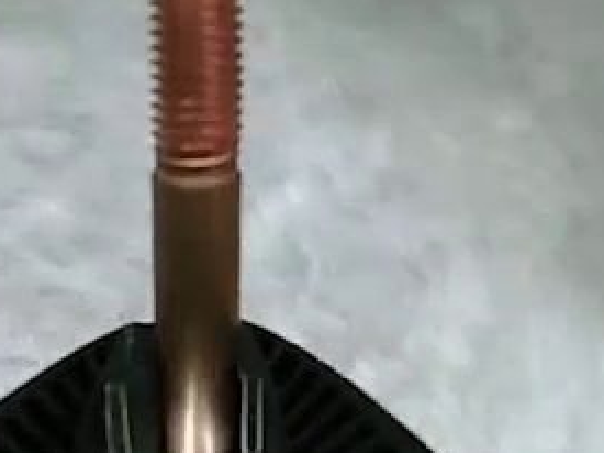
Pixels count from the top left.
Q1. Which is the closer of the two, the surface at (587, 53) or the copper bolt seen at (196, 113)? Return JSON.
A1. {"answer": "copper bolt seen at (196, 113)"}

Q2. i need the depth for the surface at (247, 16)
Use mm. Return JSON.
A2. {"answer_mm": 182}

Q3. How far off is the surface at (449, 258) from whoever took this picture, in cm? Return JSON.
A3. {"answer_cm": 21.6}

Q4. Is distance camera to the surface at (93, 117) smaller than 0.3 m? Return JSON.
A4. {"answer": true}

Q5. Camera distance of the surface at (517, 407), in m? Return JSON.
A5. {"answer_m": 0.241}

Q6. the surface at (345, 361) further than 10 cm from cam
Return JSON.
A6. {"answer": true}

